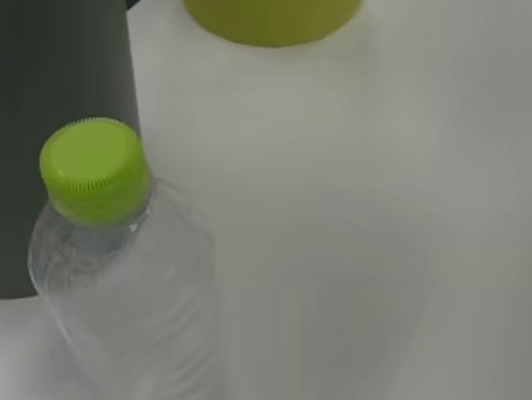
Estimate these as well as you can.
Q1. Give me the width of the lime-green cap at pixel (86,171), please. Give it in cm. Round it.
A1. About 3 cm

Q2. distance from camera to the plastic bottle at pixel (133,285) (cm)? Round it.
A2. About 23 cm

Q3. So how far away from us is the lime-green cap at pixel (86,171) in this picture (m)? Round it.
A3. About 0.20 m

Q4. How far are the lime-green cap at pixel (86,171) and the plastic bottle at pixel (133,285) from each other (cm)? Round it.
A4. About 5 cm

